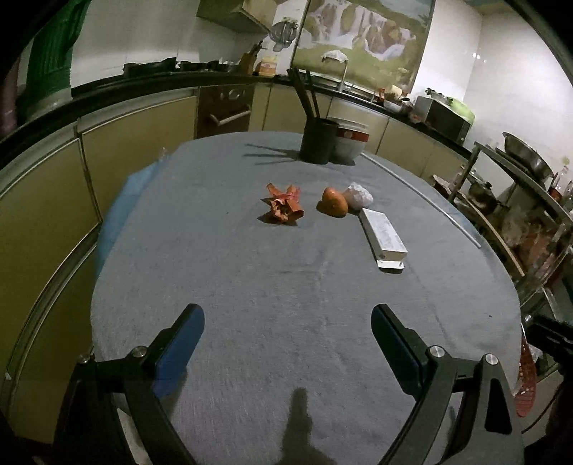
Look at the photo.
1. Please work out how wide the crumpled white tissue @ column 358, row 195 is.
Close to 5 centimetres.
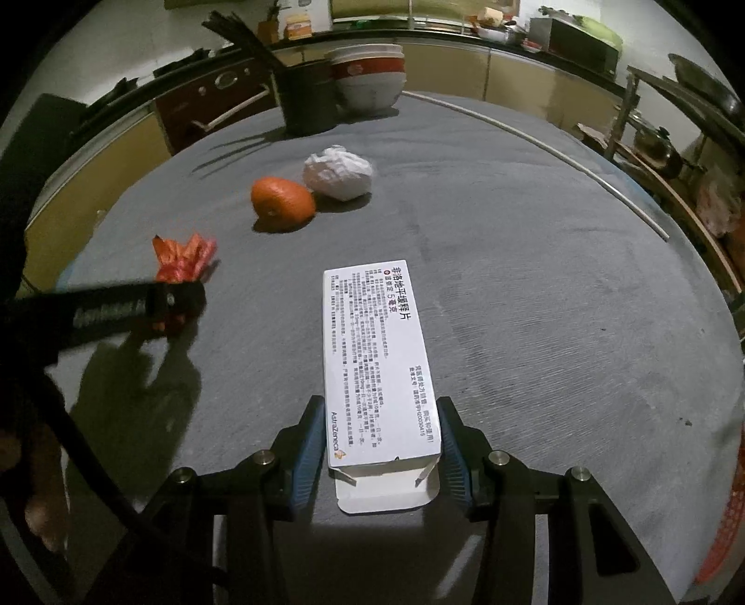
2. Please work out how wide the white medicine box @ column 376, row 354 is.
Close to 4 centimetres.
